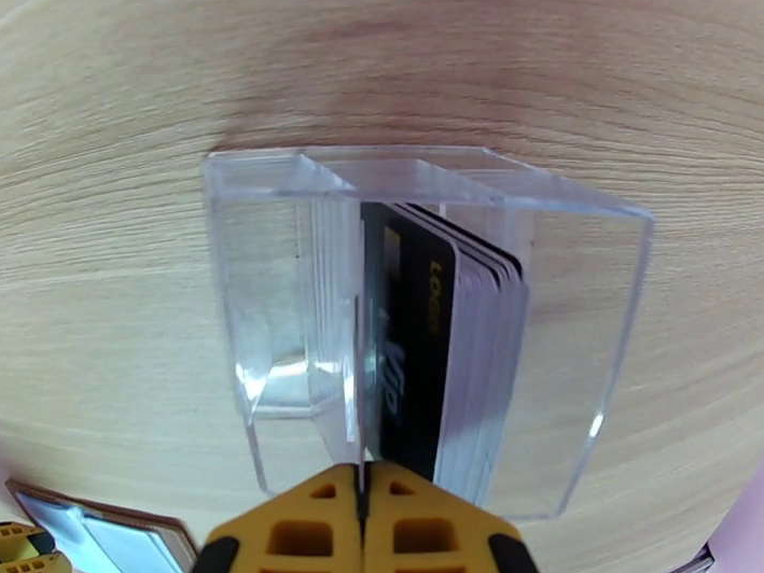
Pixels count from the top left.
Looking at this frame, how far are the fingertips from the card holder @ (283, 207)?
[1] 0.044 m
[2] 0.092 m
[2] 0.092 m
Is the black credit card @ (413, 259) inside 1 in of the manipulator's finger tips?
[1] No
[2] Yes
[1] No
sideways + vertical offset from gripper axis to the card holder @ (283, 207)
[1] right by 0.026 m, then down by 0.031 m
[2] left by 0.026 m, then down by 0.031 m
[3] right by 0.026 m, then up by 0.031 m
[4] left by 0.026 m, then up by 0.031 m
[4] left by 0.026 m, then up by 0.031 m
